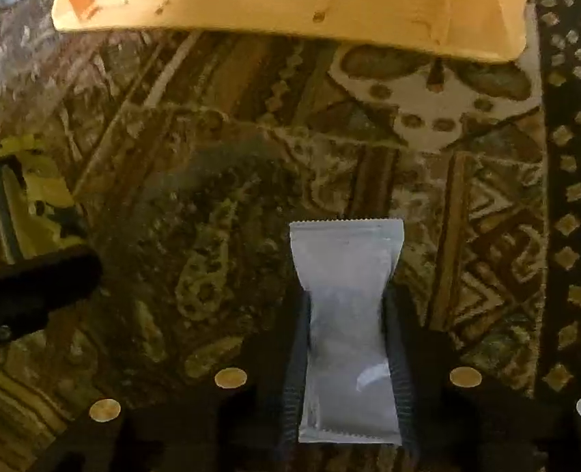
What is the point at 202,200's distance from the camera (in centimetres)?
16.8

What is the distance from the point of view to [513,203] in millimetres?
146

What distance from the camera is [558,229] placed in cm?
13.8

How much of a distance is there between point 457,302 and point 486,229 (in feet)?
0.100

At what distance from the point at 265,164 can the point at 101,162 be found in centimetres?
8.3

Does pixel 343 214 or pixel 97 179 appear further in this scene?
pixel 97 179

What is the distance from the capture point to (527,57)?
173mm

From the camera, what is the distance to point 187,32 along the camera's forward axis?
216mm

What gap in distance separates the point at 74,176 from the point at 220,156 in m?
0.078

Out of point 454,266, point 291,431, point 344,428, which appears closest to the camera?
point 291,431

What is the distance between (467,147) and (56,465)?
17.1cm

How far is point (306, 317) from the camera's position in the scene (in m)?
0.110

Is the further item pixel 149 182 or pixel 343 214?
pixel 149 182

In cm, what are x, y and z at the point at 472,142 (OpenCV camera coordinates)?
(7.5, -3.8, 15.9)

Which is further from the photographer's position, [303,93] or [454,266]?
[303,93]

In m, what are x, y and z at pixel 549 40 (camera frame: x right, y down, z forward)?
(0.137, -0.103, 0.175)

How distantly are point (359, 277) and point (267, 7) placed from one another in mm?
146

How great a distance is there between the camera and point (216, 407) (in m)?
0.072

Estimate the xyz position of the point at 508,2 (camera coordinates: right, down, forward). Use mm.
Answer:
(95, -102, 146)

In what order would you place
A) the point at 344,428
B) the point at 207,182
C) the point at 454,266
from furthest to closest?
the point at 207,182, the point at 454,266, the point at 344,428

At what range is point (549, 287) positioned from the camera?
0.131 metres

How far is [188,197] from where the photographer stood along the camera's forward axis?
0.170m

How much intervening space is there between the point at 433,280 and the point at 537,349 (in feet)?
0.150
